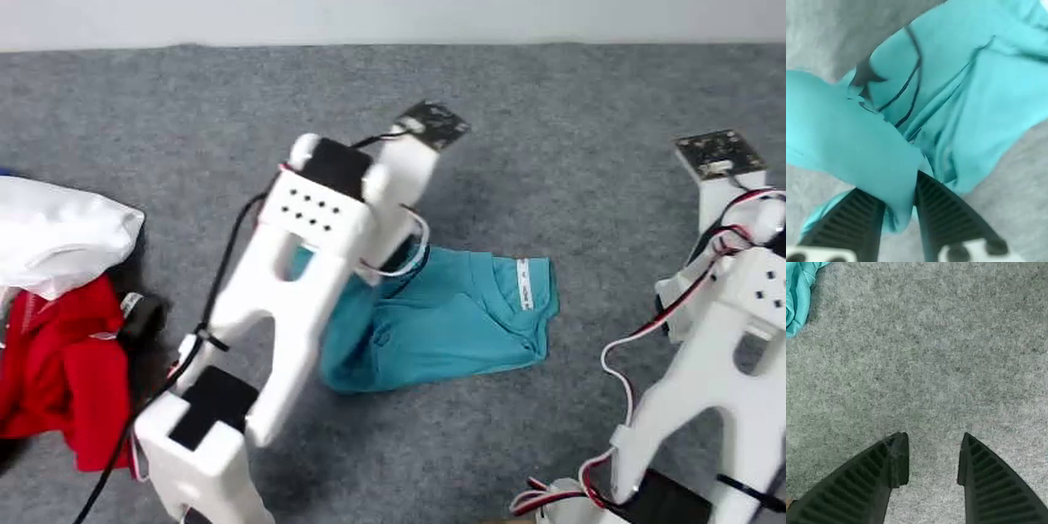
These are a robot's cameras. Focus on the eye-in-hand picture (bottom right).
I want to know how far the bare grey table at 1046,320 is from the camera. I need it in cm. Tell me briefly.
The camera is separated from the bare grey table at 1046,320 by 23.3 cm.
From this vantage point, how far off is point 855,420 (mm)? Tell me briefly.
From the lens, point 855,420 is about 249 mm away.
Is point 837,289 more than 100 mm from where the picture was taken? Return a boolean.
true
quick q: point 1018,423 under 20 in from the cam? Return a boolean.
true
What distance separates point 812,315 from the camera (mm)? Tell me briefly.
Seen from the camera, point 812,315 lies at a depth of 222 mm.
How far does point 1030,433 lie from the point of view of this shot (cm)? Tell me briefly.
In camera coordinates, point 1030,433 has a depth of 26.2 cm.
